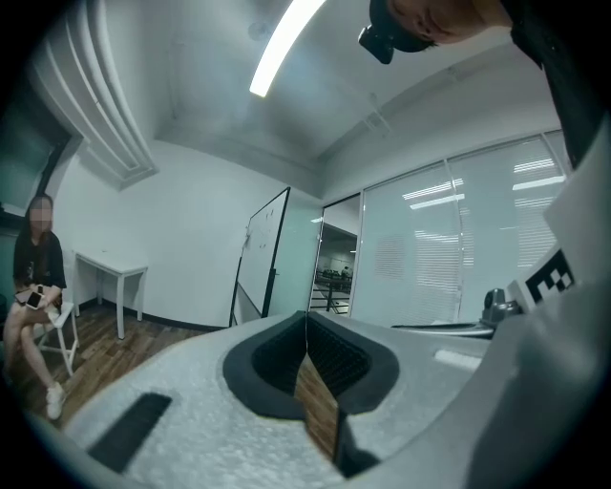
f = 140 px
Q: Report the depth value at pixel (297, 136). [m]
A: approx. 2.42 m
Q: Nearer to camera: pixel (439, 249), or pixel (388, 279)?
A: pixel (439, 249)
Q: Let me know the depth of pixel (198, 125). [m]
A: approx. 1.73 m
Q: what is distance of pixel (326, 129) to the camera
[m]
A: approx. 2.20 m
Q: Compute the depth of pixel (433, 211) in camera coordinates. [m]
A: approx. 1.15 m
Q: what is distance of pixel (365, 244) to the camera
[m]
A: approx. 1.78 m
